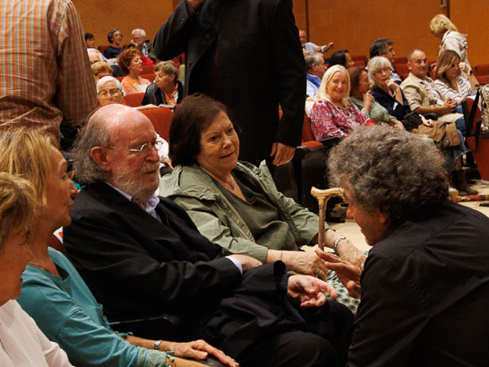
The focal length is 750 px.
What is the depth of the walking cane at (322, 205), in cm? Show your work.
Endpoints: (314, 187), (322, 250)
Physical size ≈ 22.5 cm
Size in pixels = √((322 − 314)² + (250 − 187)²) = 64 px
Depth = focal length × physical size / size in pixels = 750 × 22.5 / 64 = 263.7 cm
